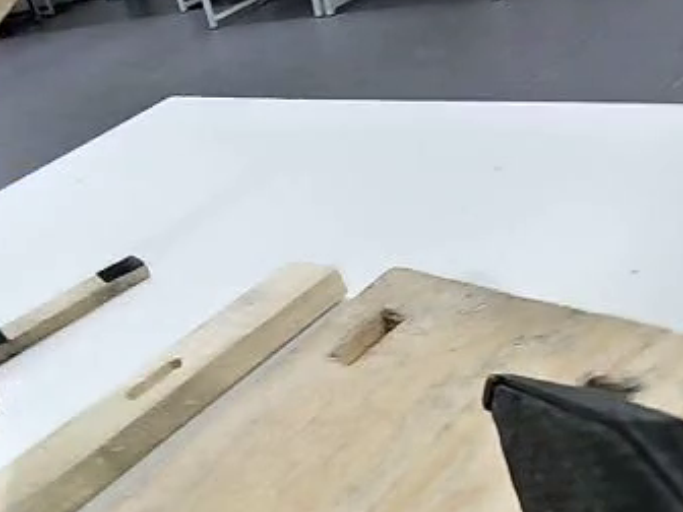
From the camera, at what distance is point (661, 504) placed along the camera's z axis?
0.06 meters

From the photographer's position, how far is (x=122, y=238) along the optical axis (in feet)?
1.59

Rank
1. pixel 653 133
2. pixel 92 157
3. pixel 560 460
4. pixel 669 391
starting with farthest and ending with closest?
pixel 92 157, pixel 653 133, pixel 669 391, pixel 560 460

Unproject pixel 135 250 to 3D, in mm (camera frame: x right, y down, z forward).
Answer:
(-157, -5, 460)

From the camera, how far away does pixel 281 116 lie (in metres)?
0.62

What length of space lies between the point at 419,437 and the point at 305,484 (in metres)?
0.04

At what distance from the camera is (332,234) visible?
399 mm

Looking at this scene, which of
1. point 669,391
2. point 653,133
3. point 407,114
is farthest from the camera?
point 407,114

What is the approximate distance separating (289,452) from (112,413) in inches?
3.97

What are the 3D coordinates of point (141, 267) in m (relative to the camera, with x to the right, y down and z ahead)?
(-0.135, 0.006, 0.408)

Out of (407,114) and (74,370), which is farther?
(407,114)

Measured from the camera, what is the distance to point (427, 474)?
0.634ft

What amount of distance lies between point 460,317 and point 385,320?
33 millimetres

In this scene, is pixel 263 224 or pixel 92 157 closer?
pixel 263 224

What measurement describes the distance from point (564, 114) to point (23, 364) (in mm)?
387

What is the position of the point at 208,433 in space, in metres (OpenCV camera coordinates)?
(-0.052, 0.070, 0.233)

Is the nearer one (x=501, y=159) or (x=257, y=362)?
(x=257, y=362)

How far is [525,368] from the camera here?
0.742 feet

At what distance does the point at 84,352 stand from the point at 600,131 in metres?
0.34

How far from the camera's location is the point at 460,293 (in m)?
0.27

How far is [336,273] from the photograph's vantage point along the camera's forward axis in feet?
1.05

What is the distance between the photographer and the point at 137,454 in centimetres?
25.9

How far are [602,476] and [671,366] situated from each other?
15.8 cm
